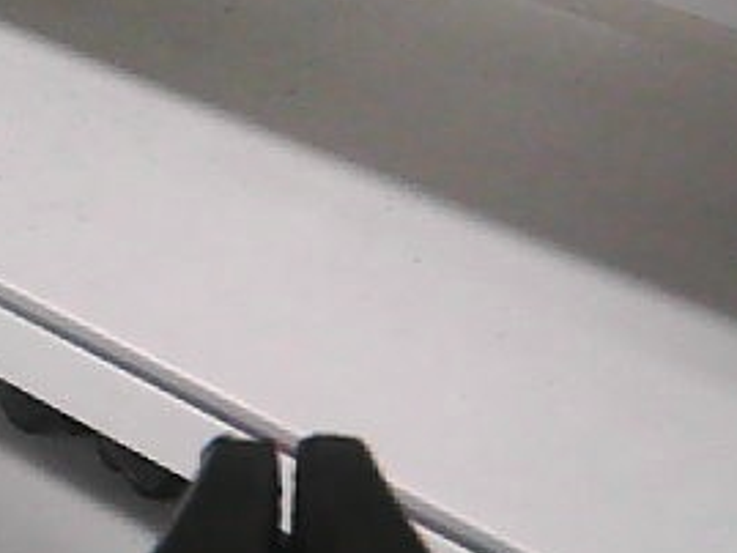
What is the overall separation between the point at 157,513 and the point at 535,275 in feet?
1.17

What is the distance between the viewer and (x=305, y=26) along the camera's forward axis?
648mm

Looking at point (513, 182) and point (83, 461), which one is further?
point (83, 461)

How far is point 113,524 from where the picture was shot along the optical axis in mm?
789

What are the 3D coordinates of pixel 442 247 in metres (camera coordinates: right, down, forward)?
(0.029, -0.011, 0.531)

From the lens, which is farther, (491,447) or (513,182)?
(513,182)

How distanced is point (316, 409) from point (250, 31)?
0.25 meters

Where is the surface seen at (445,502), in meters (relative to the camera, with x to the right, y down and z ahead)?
(0.024, 0.072, 0.437)

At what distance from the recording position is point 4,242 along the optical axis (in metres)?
0.52

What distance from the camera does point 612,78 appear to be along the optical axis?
24.73 inches

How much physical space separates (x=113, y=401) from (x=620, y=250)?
20.5 centimetres

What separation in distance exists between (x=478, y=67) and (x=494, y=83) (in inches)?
0.56

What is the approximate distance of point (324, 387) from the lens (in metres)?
0.47

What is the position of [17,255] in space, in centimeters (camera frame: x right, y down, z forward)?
(-13.5, -0.8, 51.4)

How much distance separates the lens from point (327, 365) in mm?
480

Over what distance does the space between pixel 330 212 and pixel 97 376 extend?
0.12 metres

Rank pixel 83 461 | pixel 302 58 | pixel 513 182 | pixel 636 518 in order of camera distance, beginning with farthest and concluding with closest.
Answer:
pixel 83 461
pixel 302 58
pixel 513 182
pixel 636 518

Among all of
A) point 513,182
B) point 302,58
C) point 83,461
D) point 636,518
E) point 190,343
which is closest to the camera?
point 636,518

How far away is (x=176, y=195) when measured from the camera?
1.790 ft

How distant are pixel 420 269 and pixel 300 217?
5.5 cm

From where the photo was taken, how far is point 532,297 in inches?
20.20

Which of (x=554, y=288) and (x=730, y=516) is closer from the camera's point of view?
(x=730, y=516)

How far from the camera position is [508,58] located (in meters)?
0.64
